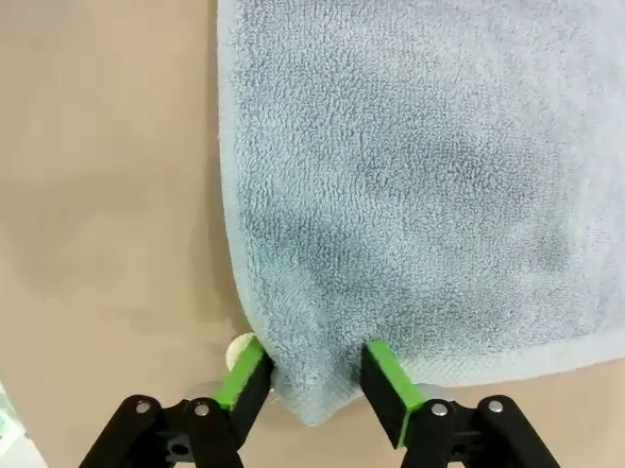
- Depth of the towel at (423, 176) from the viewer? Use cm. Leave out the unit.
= 12.6
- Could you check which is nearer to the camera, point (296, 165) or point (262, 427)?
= point (296, 165)
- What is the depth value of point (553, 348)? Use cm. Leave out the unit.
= 14.8
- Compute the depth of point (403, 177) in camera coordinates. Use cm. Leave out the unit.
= 12.6
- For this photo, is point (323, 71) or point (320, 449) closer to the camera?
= point (323, 71)
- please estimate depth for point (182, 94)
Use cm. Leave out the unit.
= 11.9
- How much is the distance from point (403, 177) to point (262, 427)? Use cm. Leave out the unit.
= 12.5
